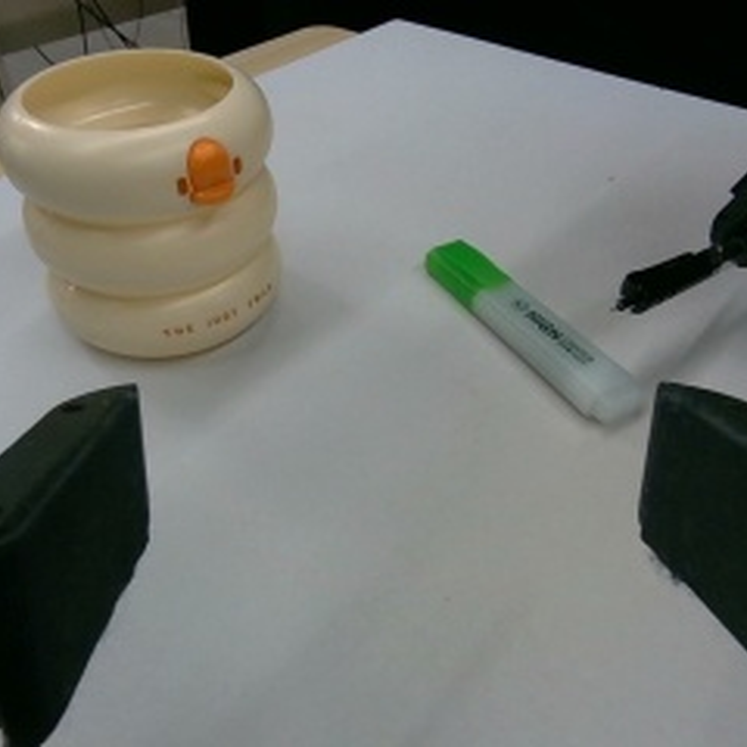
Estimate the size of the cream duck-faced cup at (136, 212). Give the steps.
Actual span ≈ 12.8 cm
Opposite edges: (129, 50), (144, 355)
Apparent span = √((144 − 129)² + (355 − 50)²) = 305 px
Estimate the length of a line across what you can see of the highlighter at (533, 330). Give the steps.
Actual span ≈ 2.2 cm
Opposite edges: (516, 350), (550, 313)
Apparent span = √((550 − 516)² + (350 − 313)²) = 50 px
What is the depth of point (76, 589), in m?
0.076
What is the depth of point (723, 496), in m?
0.083
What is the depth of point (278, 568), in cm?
21.7
